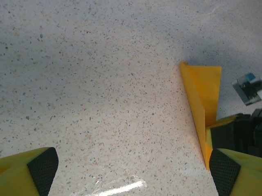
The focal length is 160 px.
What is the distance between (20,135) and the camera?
179 mm

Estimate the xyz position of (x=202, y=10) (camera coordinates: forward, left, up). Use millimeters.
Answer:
(374, -171, 208)

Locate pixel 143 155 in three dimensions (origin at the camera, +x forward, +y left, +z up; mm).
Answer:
(247, -19, -90)

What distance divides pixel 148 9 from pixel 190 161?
292 millimetres

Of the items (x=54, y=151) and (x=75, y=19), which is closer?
(x=54, y=151)

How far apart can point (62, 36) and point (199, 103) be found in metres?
0.236

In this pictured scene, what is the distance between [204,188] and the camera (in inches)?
11.68

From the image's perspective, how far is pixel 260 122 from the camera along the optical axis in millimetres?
227

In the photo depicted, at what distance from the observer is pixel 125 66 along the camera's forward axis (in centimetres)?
25.5

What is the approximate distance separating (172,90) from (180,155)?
0.116 m

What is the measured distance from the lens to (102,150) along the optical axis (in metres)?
0.219

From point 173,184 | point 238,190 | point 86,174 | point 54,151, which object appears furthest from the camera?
point 173,184

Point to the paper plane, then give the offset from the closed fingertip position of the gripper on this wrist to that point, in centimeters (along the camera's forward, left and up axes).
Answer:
(202, 92), offset (20.5, -13.4, 4.5)

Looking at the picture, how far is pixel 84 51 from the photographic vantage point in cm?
22.7

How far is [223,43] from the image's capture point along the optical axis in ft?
1.295

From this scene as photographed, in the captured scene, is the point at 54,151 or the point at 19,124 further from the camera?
the point at 19,124

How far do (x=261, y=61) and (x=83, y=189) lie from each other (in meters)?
0.573

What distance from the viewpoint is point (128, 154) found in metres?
0.236
